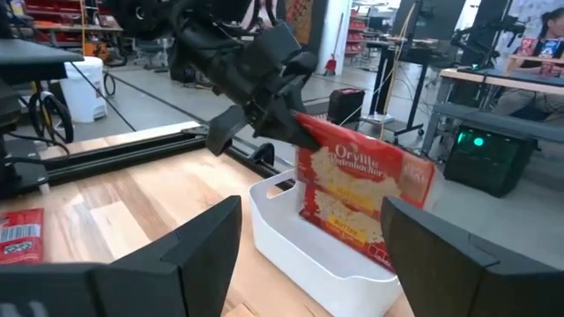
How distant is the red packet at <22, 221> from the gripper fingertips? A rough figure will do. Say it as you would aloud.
seventeen inches
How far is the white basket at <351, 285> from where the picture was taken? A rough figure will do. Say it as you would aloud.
ten inches
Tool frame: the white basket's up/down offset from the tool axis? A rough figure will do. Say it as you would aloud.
down by six inches
